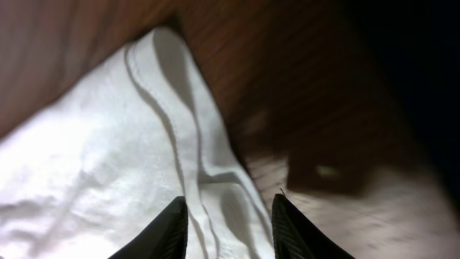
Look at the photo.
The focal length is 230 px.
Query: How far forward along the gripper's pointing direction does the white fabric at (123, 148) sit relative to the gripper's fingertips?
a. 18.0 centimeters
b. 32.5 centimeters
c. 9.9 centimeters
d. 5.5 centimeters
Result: d
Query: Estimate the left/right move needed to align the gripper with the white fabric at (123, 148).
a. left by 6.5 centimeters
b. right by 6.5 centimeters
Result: a
